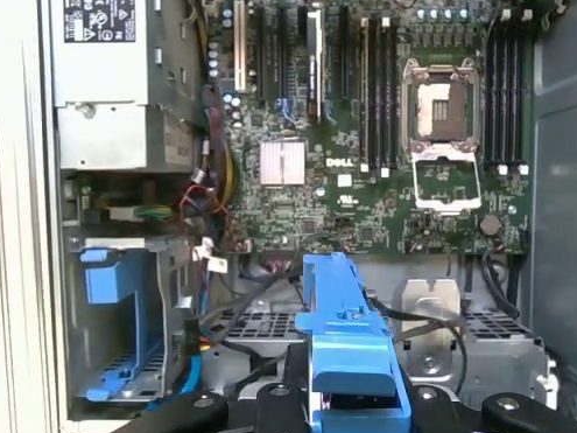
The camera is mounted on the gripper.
distance camera the point at (514,294)
(Unit: inches)

About 19.0 inches.

Say the depth of the bare square processor socket near (440,111). (Unit: inches)

About 17.9 inches.

From this vantage point, how far off is the point at (97,365) (inches)?

About 15.4 inches.

Is the point at (307,390) further back in the scene than the point at (452,28)? (yes/no)

No.

